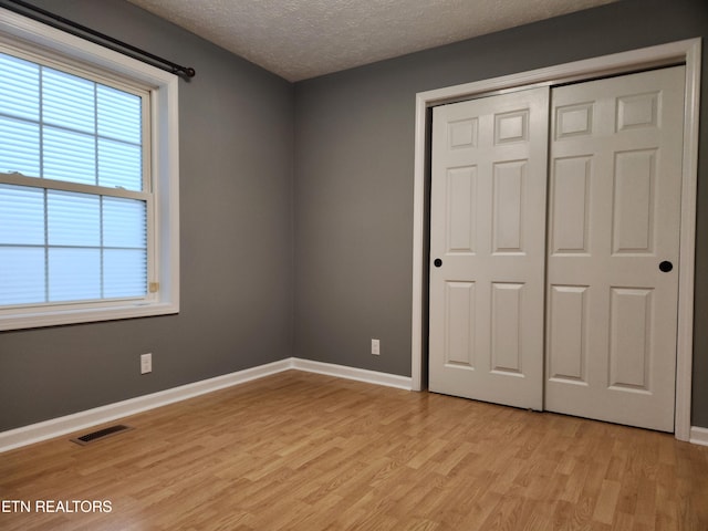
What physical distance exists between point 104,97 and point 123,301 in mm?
1274

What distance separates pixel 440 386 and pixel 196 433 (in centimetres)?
173

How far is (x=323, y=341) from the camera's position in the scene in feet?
12.8

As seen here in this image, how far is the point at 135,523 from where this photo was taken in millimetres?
1638

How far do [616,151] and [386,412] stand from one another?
2153 millimetres

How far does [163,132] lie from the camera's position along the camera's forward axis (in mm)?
3018

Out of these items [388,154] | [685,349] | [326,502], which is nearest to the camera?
[326,502]

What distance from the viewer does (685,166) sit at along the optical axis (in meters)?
2.48

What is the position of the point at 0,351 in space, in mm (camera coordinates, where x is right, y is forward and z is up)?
(-1764, 2227, -428)

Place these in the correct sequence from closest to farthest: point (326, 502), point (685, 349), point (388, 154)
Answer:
point (326, 502) < point (685, 349) < point (388, 154)

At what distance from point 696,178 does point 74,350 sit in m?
3.58

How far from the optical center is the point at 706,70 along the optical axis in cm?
244

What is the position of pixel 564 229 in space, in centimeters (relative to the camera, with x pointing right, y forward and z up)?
(135, 287, 23)

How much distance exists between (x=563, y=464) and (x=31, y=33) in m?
3.44

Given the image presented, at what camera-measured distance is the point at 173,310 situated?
3.02 metres

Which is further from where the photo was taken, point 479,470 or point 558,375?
point 558,375

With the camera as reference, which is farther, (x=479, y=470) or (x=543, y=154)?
(x=543, y=154)

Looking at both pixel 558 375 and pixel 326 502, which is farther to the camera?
pixel 558 375

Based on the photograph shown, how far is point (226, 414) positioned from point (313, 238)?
1.69 meters

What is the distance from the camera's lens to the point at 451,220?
10.7 feet

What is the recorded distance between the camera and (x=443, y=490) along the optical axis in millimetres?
1911

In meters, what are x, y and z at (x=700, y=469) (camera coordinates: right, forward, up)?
(1.65, 2.12, -0.97)

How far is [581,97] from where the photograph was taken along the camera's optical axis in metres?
2.81
